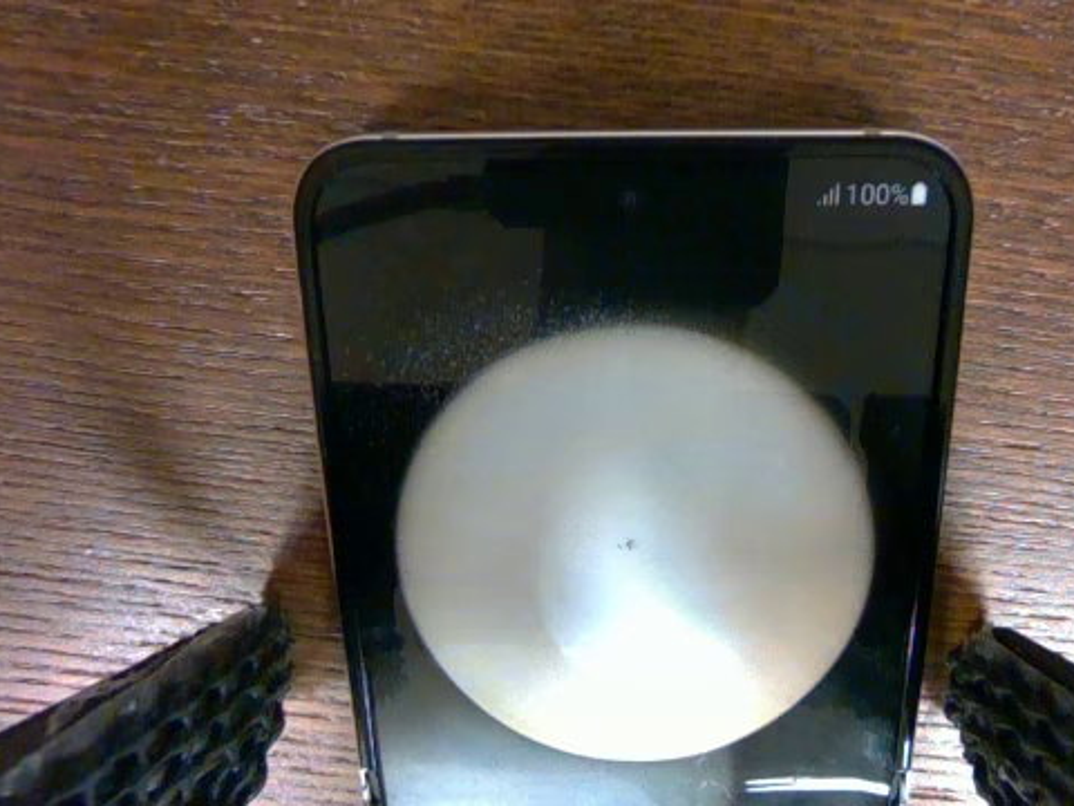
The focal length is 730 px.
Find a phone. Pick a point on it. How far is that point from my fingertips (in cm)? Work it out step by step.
Where the fingertips would meet: pixel (629, 661), depth ≈ 9.5 cm
Phone: pixel (766, 238), depth ≈ 7.6 cm
Forward = object depth - fingertip depth = 7.6 - 9.5 = -1.9 cm
Right of the fingertips ≈ 1.4 cm
Down from the fingertips ≈ -5.1 cm
Total distance = √(forward² + right² + down²) = √((-1.9)² + 1.4² + (-5.1)²) = 5.6 cm
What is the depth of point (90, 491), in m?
0.092
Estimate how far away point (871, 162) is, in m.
0.074
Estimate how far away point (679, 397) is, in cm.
7.8
